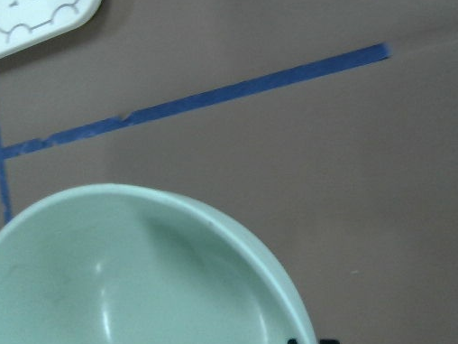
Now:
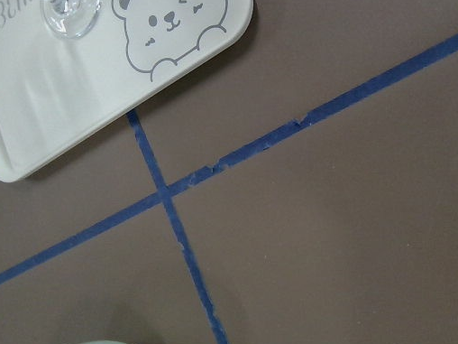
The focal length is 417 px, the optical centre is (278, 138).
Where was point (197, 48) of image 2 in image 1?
[51, 22]
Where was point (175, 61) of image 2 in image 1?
[30, 29]
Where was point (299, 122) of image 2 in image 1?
[123, 119]
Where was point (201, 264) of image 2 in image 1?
hidden
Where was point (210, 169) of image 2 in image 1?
[41, 142]
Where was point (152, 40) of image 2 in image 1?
[16, 2]
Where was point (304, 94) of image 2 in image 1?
[132, 93]
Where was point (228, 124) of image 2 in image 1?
[64, 103]
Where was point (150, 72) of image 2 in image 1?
[7, 34]
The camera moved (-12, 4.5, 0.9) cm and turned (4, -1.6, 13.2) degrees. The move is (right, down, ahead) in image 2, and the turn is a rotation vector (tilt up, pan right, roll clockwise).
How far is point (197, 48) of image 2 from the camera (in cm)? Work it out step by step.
Match in image 1: (51, 22)
Lens distortion: small
Corrected for the turn = (51, 22) rotated by (-4, 1.6, -13.2) degrees = (52, 106)
Parallax in x = 52 − 197 = -145 px
Pixels from centre = 52 − 278 = -226 px
Depth = (focal length × move right − pixels from centre × move ahead) ÷ parallax = (417 × (-12) − (-226) × 0.9) ÷ (-145) = (-5004 − (-203.4)) ÷ (-145) = -4800.6 ÷ (-145) = 33.1 cm
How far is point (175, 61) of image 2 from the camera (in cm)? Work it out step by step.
Match in image 1: (30, 29)
Lens distortion: small
Corrected for the turn = (30, 29) rotated by (-4, 1.6, -13.2) degrees = (34, 117)
Parallax in x = 34 − 175 = -141 px
Pixels from centre = 34 − 278 = -244 px
Depth = (focal length × move right − pixels from centre × move ahead) ÷ parallax = (417 × (-12) − (-244) × 0.9) ÷ (-141) = (-5004 − (-219.6)) ÷ (-141) = -4784.4 ÷ (-141) = 33.9 cm
